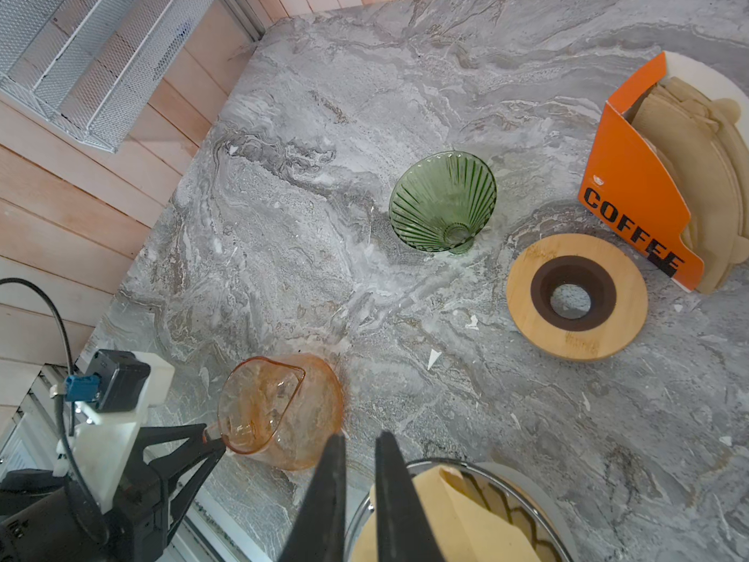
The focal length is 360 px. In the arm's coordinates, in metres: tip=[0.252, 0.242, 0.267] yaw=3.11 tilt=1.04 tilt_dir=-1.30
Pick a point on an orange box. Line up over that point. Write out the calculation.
Orange box: pixel (628, 189)
Where the gripper would land: (355, 453)
Gap right in the image ≈ 0.136 m
Gap up in the image ≈ 0.164 m
Image right, in the arm's axes = (cos(yaw), sin(yaw)) = (cos(3.11), sin(3.11)) = (-1.000, 0.032)
Image up, in the arm's axes = (-sin(yaw), cos(yaw)) = (-0.032, -1.000)
Move = gap right × image right + gap up × image up = 0.136 × (-1.000, 0.032) + 0.164 × (-0.032, -1.000) = (-0.141, -0.160) m
Target = tip + move = (0.252, 0.242) + (-0.141, -0.160) = (0.111, 0.082) m
Length of the move = √((-0.141)² + (-0.160)²) = 0.213 m
Lined up before the move (within 0.02 m)? 0.213 ≥ 0.02, so no
